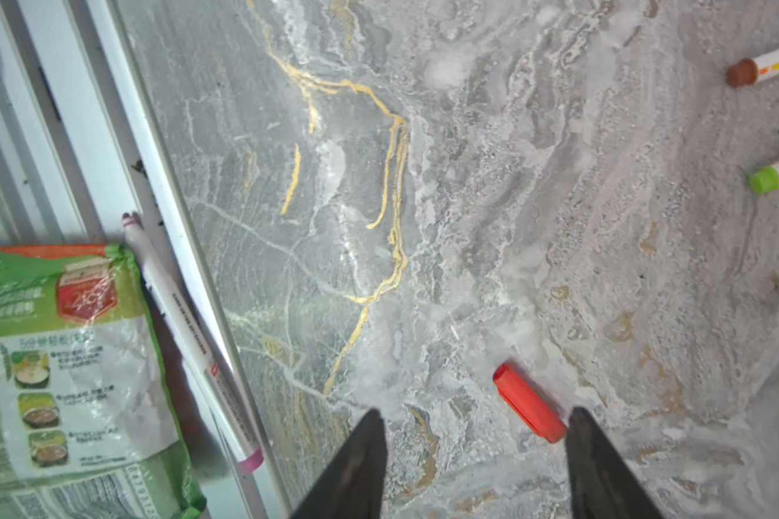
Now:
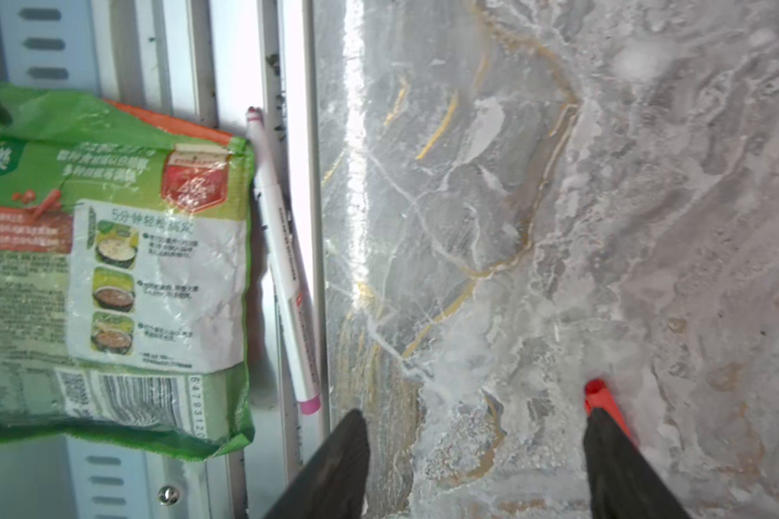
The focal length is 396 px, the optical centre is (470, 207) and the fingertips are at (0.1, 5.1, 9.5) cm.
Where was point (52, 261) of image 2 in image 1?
out of view
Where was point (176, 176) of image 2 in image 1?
[68, 294]
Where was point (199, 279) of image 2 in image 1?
[113, 378]
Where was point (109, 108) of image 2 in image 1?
out of view
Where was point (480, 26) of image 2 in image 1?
[299, 83]
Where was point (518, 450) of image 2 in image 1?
[456, 450]
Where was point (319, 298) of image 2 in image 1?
[236, 363]
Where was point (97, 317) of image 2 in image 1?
[32, 438]
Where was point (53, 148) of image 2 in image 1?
out of view
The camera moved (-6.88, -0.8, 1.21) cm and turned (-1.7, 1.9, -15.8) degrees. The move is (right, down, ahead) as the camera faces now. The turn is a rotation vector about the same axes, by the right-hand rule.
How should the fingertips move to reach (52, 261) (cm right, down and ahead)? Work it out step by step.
Same point in image 1: out of view, so can't triangulate
Depth by eye ~ 15.5 cm
Right of the camera = (x - centre x) * depth / focal length = (52 - 470) * 15.5 / 396 = -16.4 cm
Down from the camera = (y - centre y) * depth / focal length = (261 - 207) * 15.5 / 396 = 2.1 cm
From the fingertips = (right, down, depth) - fingertips = (-16.4, 2.1, 15.5) - (0.1, 5.1, 9.5) = (-16.5, -3.0, 6.0) cm
Would the fingertips close on that exact spot? no
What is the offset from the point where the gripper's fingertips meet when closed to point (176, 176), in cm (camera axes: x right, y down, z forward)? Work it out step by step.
Same point in image 1: (68, 294)
Lens distortion: small
With the camera's turn undone = (68, 294) rotated by (1.7, -1.9, 15.8) degrees = (34, 167)
Disparity in x = 34 - 176 = -142 px
Pixels from centre = 34 - 470 = -436 px
Depth = (focal length * move right - pixels from centre * move ahead) / disparity = (396 * (-6.88) - (-436) * 1.21) / (-142) = (-2724.48 - (-527.56)) / (-142) = -2196.92 / (-142) = 15.5 cm
Right of the camera = (x - centre x) * depth / focal length = (176 - 470) * 15.5 / 396 = -11.5 cm
Down from the camera = (y - centre y) * depth / focal length = (176 - 207) * 15.5 / 396 = -1.2 cm
From the fingertips = (right, down, depth) - fingertips = (-11.5, -1.2, 15.5) - (0.1, 5.1, 9.5) = (-11.6, -6.3, 6.0) cm
Would the fingertips close on that exact spot? no
